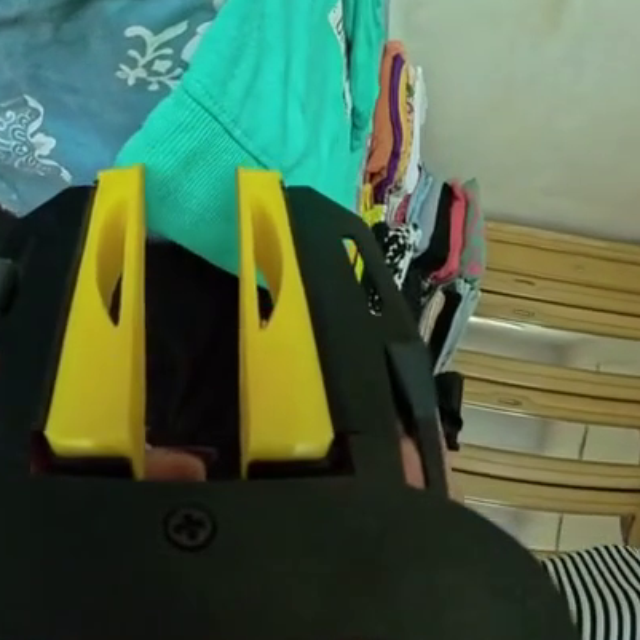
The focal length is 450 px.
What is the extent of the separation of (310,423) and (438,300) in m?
1.796

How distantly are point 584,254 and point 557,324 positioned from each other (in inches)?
18.39

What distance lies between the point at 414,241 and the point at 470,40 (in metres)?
0.839

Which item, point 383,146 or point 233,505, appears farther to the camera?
point 383,146

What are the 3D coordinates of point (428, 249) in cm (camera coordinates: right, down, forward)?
(46.7, -27.8, 191.2)

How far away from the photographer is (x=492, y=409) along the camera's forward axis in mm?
2291

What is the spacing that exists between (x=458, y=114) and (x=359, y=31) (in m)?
1.405

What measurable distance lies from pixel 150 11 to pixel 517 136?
6.767 feet

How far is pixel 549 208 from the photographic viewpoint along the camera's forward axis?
2.347 metres

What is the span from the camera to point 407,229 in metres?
1.275

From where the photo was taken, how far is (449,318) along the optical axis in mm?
1756

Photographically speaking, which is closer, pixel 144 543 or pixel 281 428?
pixel 144 543

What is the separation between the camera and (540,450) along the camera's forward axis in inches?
87.56

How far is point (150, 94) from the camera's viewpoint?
9.54 inches

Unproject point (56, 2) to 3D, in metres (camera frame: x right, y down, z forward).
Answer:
(-0.128, -0.157, 0.157)

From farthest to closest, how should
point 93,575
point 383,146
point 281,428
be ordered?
point 383,146, point 281,428, point 93,575

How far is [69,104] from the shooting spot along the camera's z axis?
0.260 meters

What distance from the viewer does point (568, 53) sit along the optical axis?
138.1cm

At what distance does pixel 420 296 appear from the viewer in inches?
70.61

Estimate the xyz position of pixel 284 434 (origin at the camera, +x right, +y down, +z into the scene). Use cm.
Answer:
(-0.5, 1.8, 7.2)

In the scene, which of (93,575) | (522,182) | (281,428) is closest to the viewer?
(93,575)

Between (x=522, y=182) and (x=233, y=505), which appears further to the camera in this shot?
(x=522, y=182)

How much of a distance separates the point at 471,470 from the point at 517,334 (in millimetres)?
713
